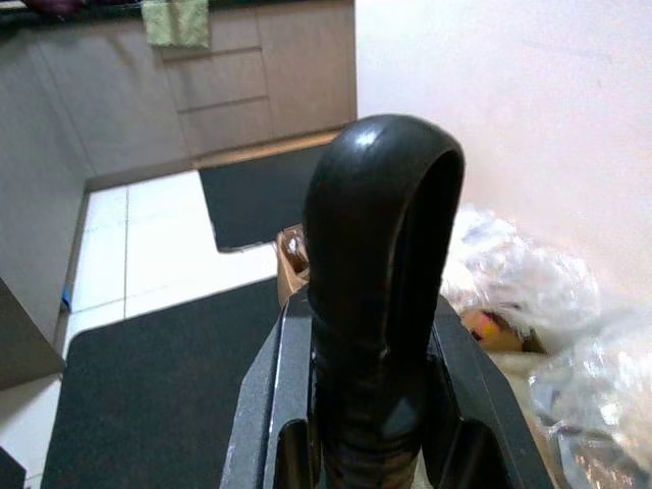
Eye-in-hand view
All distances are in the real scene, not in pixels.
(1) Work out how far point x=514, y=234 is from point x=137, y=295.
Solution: 118.8 cm
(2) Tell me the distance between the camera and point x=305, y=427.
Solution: 6.5 cm
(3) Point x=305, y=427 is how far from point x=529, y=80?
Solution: 83.6 cm
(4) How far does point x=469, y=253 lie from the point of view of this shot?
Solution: 78.4 cm
